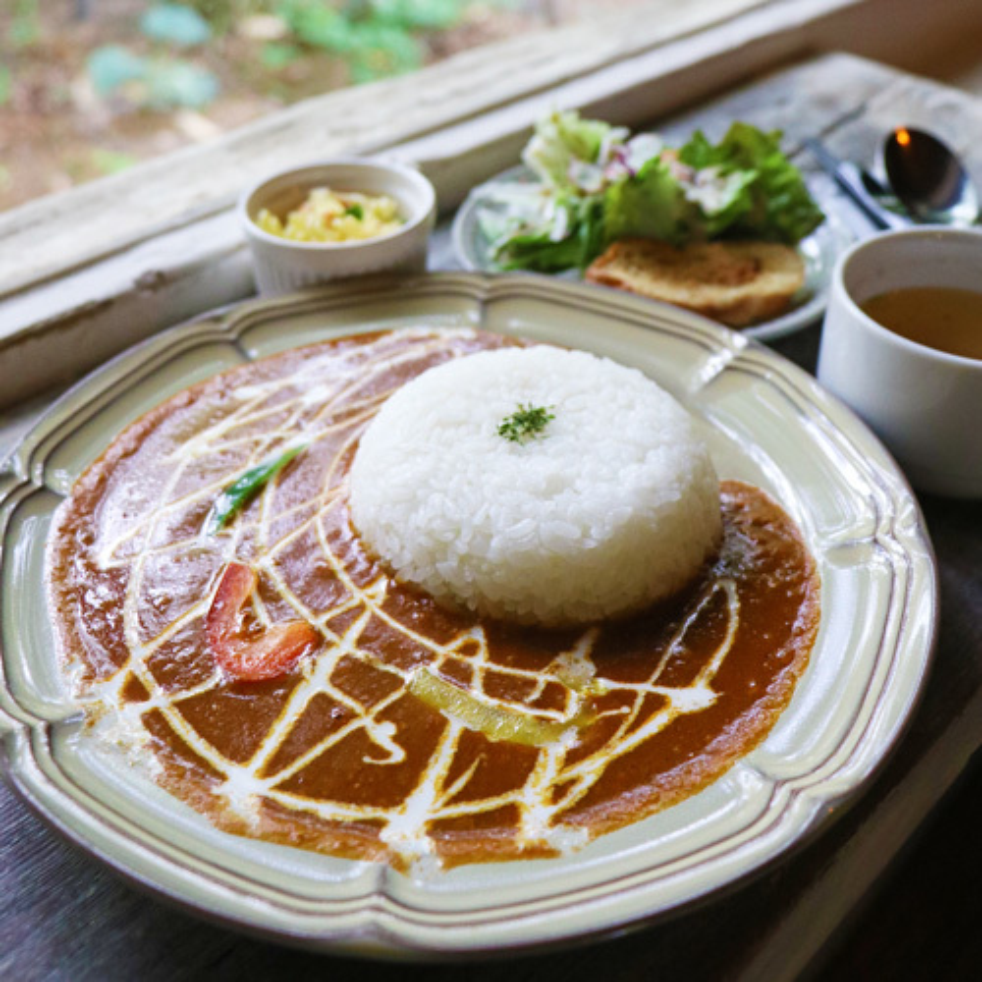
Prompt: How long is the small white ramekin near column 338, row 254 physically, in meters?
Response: 0.073 meters

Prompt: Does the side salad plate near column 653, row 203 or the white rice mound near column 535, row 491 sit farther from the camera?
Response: the side salad plate

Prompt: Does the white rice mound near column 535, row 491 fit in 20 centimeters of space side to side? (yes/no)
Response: yes

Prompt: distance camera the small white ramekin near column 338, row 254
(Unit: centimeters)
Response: 55.5 centimeters

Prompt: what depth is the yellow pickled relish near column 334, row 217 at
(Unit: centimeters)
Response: 57.0 centimeters

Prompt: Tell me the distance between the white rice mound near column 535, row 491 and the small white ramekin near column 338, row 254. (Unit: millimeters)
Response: 138 millimeters

